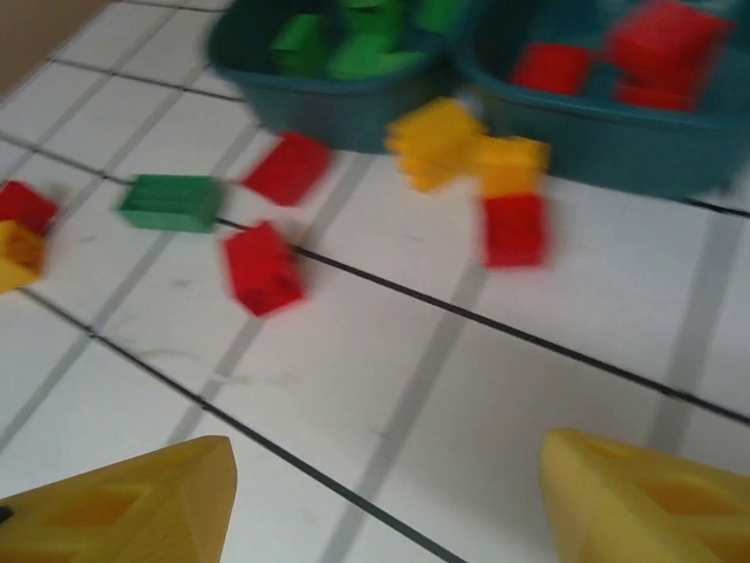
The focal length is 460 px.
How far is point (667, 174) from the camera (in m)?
0.211
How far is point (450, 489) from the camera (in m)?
0.194
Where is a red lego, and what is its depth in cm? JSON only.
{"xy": [263, 269], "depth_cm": 23.4}
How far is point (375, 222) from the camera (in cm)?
27.1
